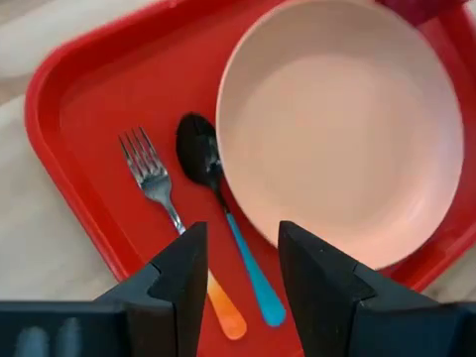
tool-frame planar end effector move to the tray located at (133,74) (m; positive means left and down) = 0.085, -0.047
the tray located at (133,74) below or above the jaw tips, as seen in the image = above
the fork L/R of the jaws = left
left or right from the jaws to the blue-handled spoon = left
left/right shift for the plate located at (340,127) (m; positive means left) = -0.110
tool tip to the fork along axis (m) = 0.163
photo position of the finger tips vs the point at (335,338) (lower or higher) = higher
